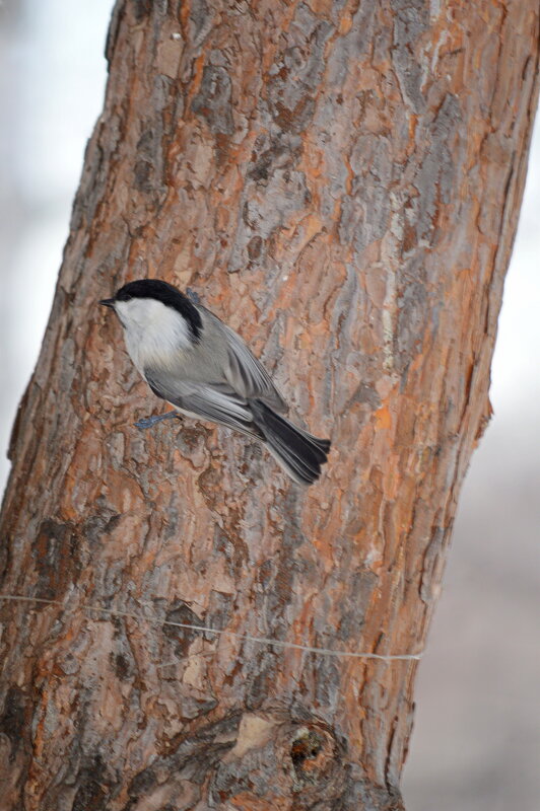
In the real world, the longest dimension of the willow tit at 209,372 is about 11 cm.
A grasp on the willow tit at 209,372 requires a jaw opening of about 5 cm.
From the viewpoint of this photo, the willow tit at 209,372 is 46 cm away.
